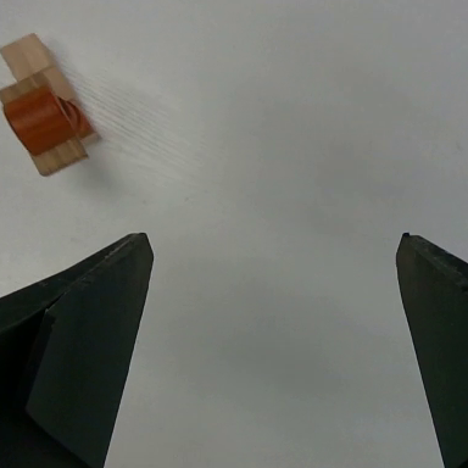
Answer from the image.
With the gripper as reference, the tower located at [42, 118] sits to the left.
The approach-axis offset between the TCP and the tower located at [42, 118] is 0.130 metres.
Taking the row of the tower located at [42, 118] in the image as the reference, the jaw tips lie below it.
